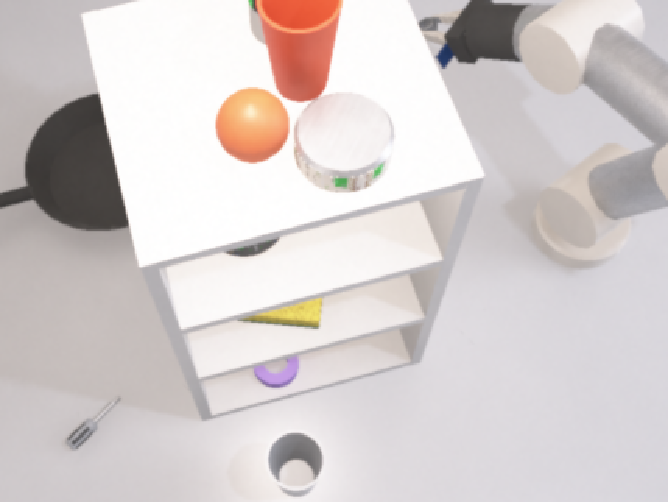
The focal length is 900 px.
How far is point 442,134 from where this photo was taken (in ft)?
2.615

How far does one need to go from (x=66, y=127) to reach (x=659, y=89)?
0.827m

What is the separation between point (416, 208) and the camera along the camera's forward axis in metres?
0.944

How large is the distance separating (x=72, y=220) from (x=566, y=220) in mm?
687

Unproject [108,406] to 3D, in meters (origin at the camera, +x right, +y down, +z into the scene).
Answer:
(-0.299, 0.206, 1.162)

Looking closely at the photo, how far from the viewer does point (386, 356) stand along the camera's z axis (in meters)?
1.203

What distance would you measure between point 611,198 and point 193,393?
0.559 m

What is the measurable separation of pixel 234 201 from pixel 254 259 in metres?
0.158

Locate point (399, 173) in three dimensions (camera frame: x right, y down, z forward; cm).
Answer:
(5.5, -6.6, 77.9)

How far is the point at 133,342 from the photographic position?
1.217 meters

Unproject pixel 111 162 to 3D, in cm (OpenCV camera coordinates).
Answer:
(-33.8, -13.4, 133.7)

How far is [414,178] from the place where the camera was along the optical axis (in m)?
0.777

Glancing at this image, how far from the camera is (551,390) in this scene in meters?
1.205

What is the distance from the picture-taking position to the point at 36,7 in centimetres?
147.2

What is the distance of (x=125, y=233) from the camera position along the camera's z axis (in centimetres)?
129.0

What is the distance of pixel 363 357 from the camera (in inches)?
47.30
